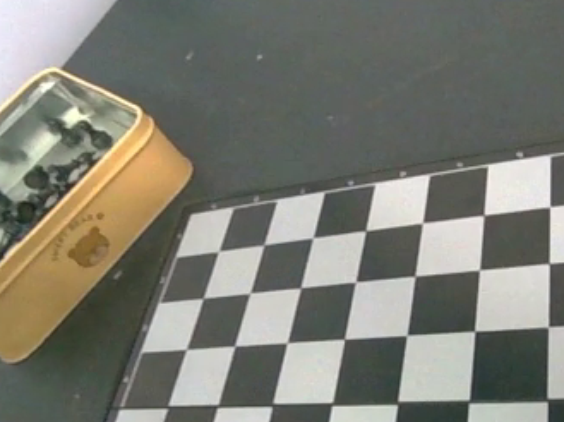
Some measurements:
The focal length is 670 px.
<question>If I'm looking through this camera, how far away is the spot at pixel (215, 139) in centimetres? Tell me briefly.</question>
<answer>Approximately 50.3 cm.</answer>
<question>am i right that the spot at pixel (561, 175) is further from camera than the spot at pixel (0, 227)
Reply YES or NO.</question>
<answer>NO</answer>
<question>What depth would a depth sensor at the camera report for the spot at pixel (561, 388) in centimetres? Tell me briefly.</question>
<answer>Approximately 24.3 cm.</answer>
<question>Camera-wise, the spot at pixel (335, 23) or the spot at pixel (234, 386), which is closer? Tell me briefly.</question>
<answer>Looks like the spot at pixel (234, 386).</answer>
